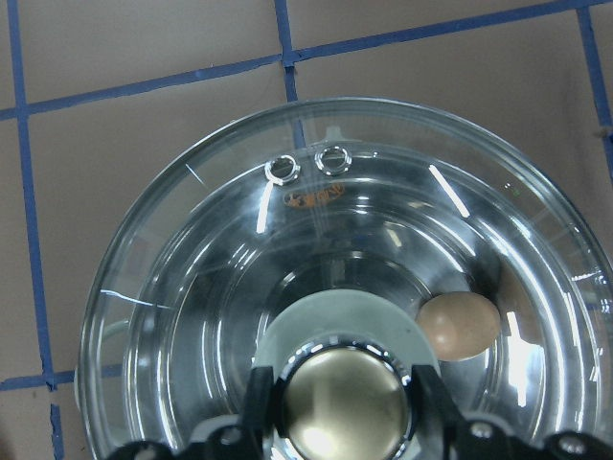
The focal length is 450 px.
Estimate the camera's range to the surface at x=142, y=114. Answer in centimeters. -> 39cm
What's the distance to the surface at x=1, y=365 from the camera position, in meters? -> 0.38m
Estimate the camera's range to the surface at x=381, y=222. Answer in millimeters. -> 234mm
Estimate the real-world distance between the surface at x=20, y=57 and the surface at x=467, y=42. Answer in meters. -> 0.39m
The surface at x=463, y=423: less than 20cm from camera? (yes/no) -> yes
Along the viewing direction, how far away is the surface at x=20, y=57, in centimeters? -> 40cm
